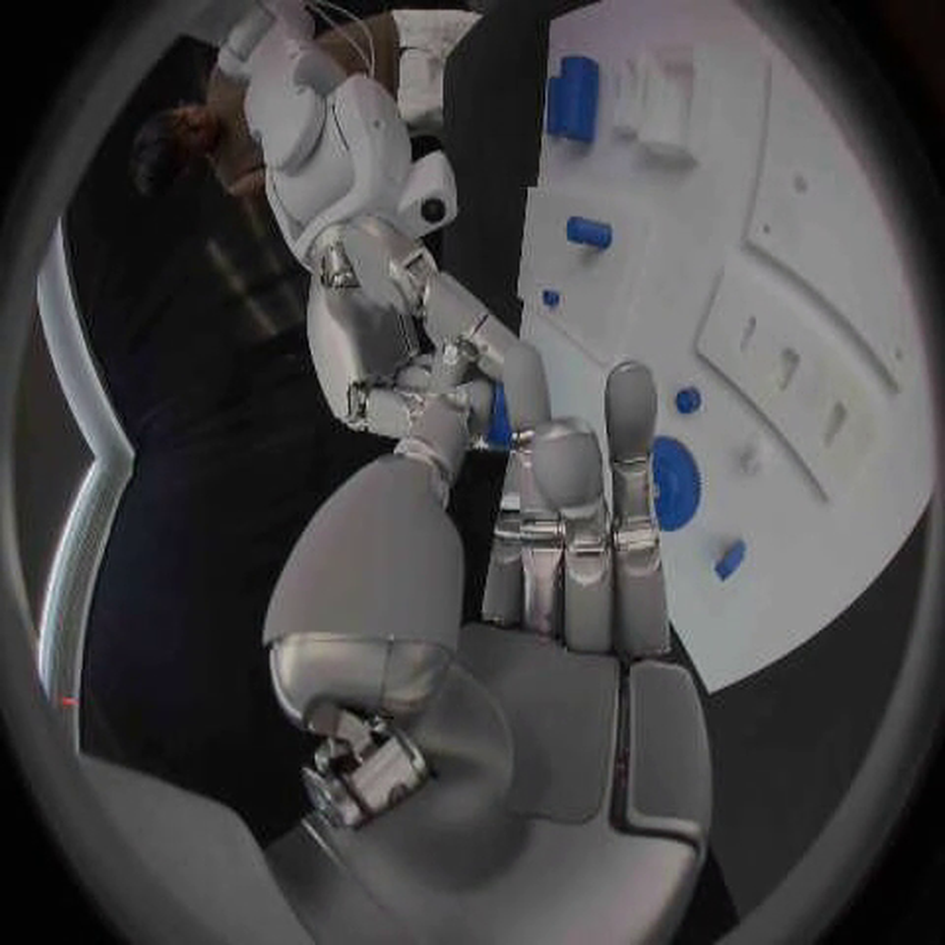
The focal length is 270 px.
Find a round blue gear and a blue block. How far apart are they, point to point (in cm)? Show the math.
Round blue gear: pixel (678, 477), depth ≈ 15.4 cm
Blue block: pixel (581, 231), depth ≈ 14.7 cm
Offset in the image plane ≈ 15.2 cm
Depth offset = 15.4 − 14.7 = 0.7 cm
Total distance = √(offset in the image plane² + depth offset²) = √(15.2² + 0.7²) = 15.2 cm
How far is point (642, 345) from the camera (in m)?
0.171
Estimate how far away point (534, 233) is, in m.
0.227
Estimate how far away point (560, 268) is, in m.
0.212
